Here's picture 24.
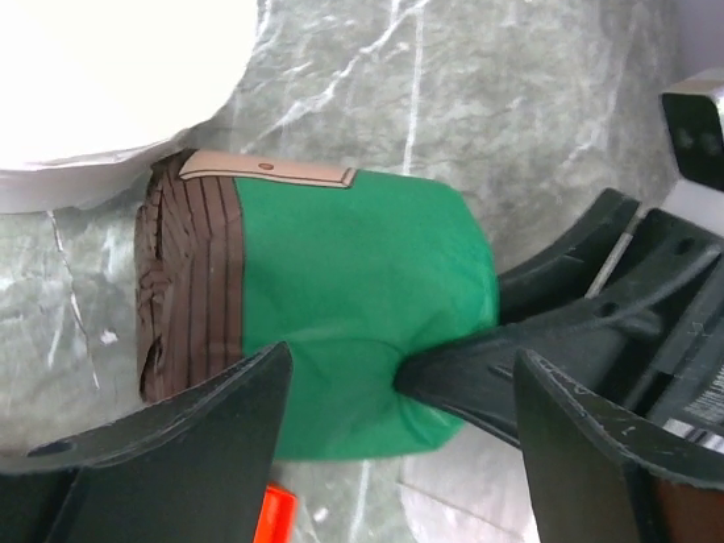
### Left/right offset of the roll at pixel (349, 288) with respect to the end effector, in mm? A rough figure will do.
left 18

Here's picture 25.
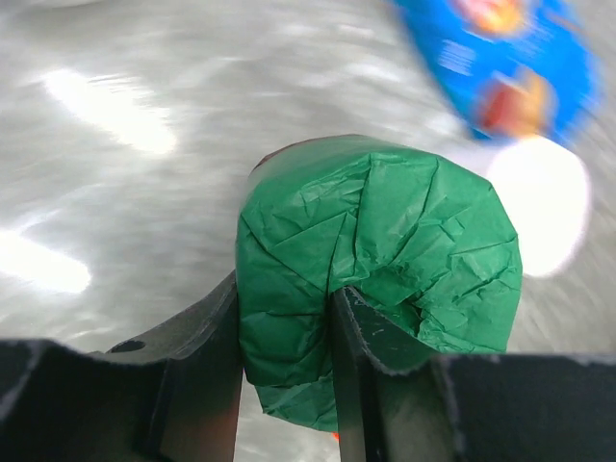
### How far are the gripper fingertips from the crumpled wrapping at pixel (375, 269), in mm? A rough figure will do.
42

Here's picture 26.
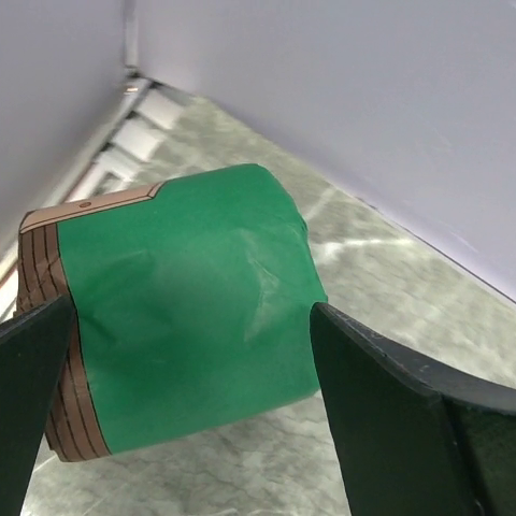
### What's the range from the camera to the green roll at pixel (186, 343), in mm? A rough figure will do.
140

